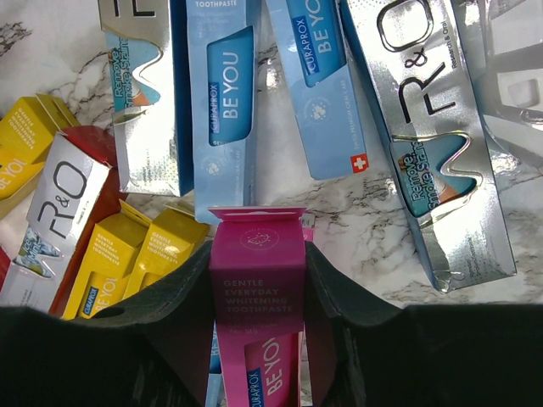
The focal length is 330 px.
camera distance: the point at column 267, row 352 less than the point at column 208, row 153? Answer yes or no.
Yes
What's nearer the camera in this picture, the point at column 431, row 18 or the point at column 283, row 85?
The point at column 431, row 18
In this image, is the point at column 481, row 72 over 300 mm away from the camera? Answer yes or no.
No
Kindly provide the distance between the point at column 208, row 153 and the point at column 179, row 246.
Around 74 mm
